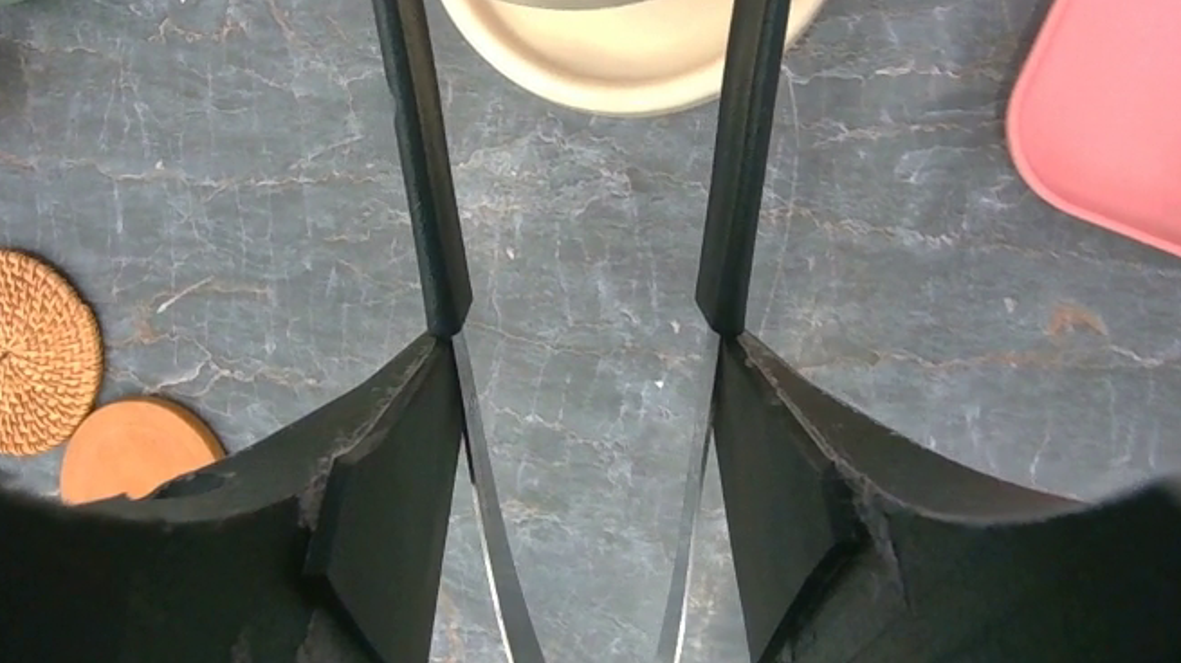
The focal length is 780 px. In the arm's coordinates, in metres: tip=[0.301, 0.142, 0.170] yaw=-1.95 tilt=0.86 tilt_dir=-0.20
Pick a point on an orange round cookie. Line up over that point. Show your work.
Orange round cookie: at (141, 442)
Spot straight below the gripper: (672, 278)
Error right in the picture ≈ -0.241 m
Error up in the picture ≈ -0.079 m
Picture right, in the arm's axes = (cos(yaw), sin(yaw)) = (cos(-1.95), sin(-1.95)) = (-0.370, -0.929)
Picture up, in the arm's axes = (-sin(yaw), cos(yaw)) = (0.929, -0.370)
Move = error right × picture right + error up × picture up = -0.241 × (-0.370, -0.929) + (-0.079) × (0.929, -0.370) = (0.016, 0.253) m
Target = tip + move = (0.301, 0.142) + (0.016, 0.253) = (0.317, 0.395) m
Length of the move = √(0.016² + 0.253²) = 0.254 m
Already lined up (within 0.02 m)? 0.254 ≥ 0.02, so no
